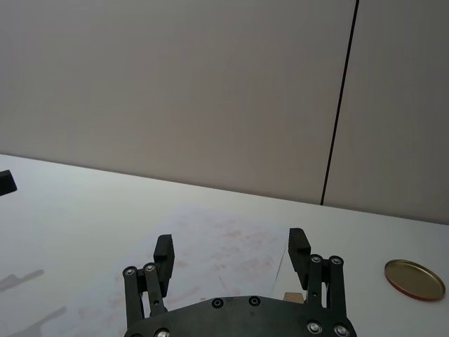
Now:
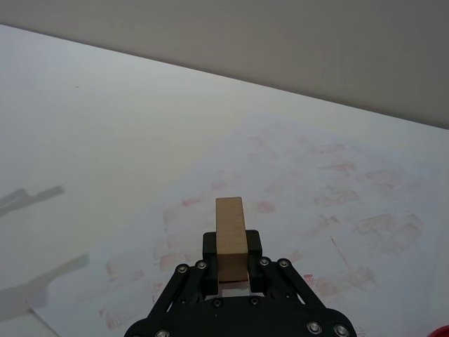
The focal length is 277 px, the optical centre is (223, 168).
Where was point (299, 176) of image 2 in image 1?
[204, 243]
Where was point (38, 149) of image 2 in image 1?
[22, 245]
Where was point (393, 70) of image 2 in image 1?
[263, 170]
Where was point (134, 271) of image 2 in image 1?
[97, 311]
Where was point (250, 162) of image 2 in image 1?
[174, 238]
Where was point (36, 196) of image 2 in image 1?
[24, 277]
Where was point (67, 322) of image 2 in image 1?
out of view
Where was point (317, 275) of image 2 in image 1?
[208, 297]
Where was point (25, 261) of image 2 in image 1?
[22, 317]
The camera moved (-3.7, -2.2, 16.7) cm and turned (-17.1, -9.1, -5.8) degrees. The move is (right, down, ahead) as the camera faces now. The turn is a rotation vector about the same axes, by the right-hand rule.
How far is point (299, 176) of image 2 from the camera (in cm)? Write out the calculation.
Match in image 1: (204, 243)
Lens distortion: small
With the camera's turn undone = (204, 243) rotated by (17.1, 9.1, 5.8) degrees = (245, 159)
Shift in x = 245 − 299 = -54 px
Pixels from centre = 245 − 223 = 22 px
Depth = (focal length × move right − pixels from centre × move ahead) ÷ shift = (277 × (-3.7) − 22 × 16.7) ÷ (-54) = (-1024.9 − 367.4) ÷ (-54) = -1392.3 ÷ (-54) = 25.8 cm
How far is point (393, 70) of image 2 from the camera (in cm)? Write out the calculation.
Match in image 1: (263, 170)
Lens distortion: small
With the camera's turn undone = (263, 170) rotated by (17.1, 9.1, 5.8) degrees = (316, 90)
Shift in x = 316 − 393 = -77 px
Pixels from centre = 316 − 223 = 93 px
Depth = (focal length × move right − pixels from centre × move ahead) ÷ shift = (277 × (-3.7) − 93 × 16.7) ÷ (-77) = (-1024.9 − 1553.1) ÷ (-77) = -2578 ÷ (-77) = 33.5 cm
